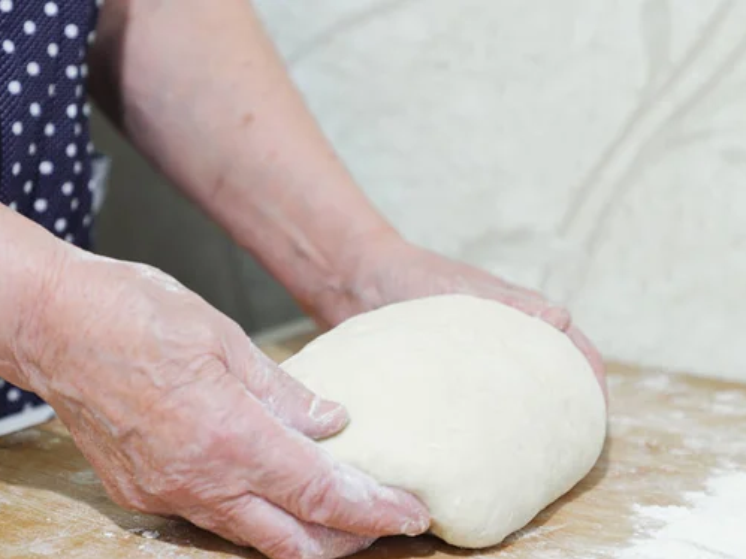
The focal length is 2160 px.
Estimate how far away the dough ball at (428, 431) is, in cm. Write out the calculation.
Opposite edges: (353, 317), (521, 529)
Physical size ~ 12.1 cm
Size in pixels = sqrt((521 - 353)**2 + (529 - 317)**2) = 270 px
Distance = focal length * physical size / size in pixels = 2160 * 12.1 / 270 = 96.8 cm
